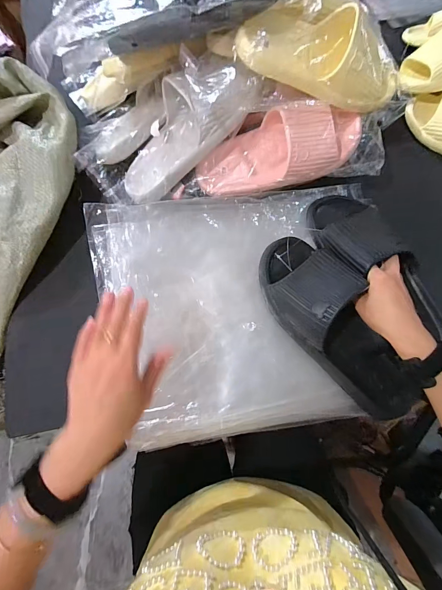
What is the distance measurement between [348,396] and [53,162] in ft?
1.706

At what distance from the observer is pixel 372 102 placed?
0.464 meters

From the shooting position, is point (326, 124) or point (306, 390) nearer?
point (306, 390)

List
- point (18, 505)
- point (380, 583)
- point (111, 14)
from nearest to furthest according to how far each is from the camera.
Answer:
point (380, 583), point (18, 505), point (111, 14)

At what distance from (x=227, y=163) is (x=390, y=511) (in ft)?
2.232

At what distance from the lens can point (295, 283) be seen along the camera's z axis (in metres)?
0.411

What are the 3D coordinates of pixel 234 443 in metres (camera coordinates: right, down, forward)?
(0.028, 0.312, 0.653)

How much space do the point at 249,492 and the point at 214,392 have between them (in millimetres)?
161

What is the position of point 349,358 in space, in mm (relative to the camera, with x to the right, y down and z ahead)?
(170, 85, 415)

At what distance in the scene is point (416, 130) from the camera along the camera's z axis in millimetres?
567

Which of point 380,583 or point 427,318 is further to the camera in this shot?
point 427,318

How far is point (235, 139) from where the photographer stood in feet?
1.665

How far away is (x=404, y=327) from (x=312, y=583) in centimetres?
25.7

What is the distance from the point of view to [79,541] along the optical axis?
3.384 feet

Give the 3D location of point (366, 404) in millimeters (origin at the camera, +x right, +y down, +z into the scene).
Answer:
(189, 142, 405)

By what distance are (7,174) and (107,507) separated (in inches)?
43.16

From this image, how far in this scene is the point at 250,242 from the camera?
46.2cm

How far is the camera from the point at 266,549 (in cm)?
26.7

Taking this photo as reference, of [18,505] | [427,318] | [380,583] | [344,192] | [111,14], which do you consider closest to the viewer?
[380,583]

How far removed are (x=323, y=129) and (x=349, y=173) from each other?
0.078 metres

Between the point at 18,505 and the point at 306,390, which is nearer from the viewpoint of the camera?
the point at 18,505

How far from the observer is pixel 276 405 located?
0.408 m

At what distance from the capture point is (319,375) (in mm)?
415
